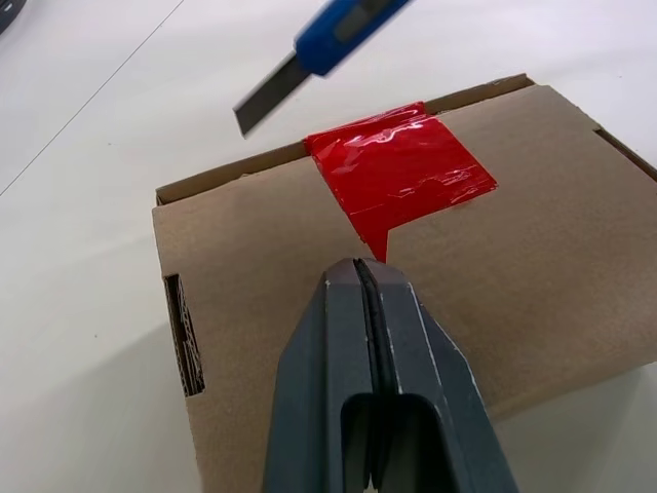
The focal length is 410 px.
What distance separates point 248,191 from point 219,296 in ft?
0.128

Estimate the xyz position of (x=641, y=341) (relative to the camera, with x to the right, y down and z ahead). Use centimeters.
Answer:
(7.1, 2.2, 9.1)

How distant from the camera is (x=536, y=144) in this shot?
13.5 centimetres

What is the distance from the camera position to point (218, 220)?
125 millimetres

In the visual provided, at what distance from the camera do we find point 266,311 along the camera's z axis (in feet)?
0.341

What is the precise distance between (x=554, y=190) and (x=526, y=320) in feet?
0.157

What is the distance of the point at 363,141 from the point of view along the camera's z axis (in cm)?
14.2

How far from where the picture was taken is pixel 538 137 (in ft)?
0.448

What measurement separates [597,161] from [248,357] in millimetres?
121

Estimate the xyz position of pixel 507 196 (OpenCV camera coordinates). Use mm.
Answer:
(54, -15, 122)

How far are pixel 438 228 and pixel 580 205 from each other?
1.65 inches

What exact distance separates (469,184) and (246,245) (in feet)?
0.232

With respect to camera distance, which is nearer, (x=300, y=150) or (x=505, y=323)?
(x=505, y=323)

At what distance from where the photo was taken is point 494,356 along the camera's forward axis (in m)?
0.092

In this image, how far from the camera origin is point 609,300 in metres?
0.098

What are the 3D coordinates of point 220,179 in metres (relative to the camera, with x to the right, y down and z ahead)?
(-0.037, -0.023, 0.140)

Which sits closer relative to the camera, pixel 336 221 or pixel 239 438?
pixel 239 438

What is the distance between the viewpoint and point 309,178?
13.3cm

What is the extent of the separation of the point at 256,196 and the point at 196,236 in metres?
0.022

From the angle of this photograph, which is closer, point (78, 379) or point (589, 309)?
point (589, 309)

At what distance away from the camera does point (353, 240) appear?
0.117 m
